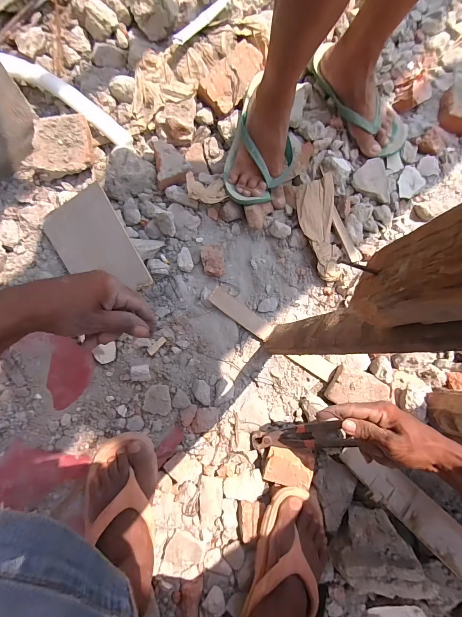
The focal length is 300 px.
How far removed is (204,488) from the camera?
1.728 ft

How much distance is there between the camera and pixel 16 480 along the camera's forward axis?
489 mm

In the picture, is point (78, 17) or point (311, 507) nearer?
point (311, 507)

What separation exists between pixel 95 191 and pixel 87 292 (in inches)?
10.93

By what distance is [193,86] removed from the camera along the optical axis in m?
0.622

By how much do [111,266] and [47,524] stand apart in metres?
0.438

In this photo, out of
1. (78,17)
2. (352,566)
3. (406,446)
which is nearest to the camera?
(406,446)

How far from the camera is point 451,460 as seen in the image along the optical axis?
36.7 centimetres

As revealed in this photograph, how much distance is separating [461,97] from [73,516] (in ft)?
3.608

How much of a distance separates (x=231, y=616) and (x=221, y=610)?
1.7 centimetres

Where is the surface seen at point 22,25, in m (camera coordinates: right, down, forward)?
(-0.409, -0.555, 0.597)

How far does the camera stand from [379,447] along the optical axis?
0.402 meters

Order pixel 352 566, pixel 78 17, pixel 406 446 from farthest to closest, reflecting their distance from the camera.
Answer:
pixel 78 17 > pixel 352 566 > pixel 406 446

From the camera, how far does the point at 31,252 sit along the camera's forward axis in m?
0.561

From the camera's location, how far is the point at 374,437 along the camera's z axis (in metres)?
0.399

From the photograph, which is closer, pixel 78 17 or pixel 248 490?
pixel 248 490

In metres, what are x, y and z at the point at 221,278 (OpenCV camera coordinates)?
(-0.019, -0.059, 0.603)

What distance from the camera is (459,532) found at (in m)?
0.523

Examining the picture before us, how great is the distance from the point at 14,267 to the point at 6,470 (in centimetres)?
34.3

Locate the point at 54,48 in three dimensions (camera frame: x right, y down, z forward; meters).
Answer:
(-0.361, -0.533, 0.622)

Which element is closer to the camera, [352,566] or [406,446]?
[406,446]

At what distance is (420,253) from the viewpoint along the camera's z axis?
190 mm

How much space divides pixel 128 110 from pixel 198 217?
0.272m
